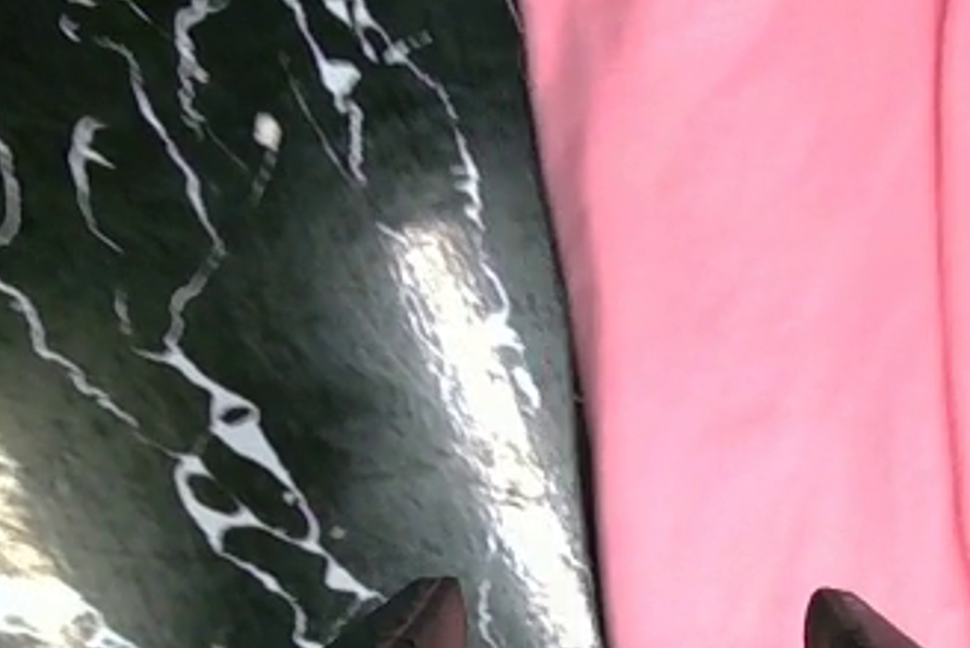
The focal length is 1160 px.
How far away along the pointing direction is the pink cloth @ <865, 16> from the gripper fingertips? 20.7 cm
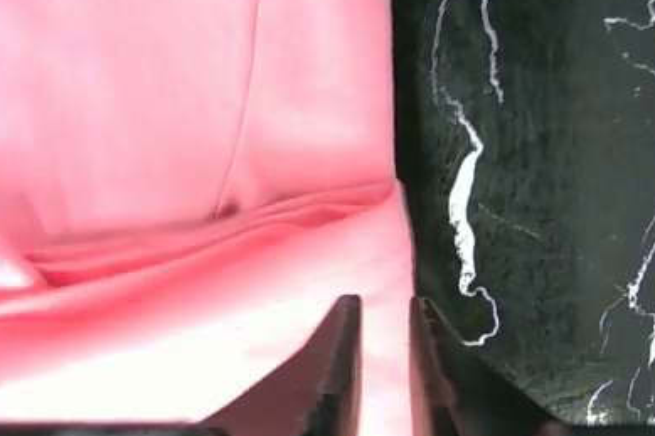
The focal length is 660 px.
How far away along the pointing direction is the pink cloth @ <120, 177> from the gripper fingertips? 3.5 cm
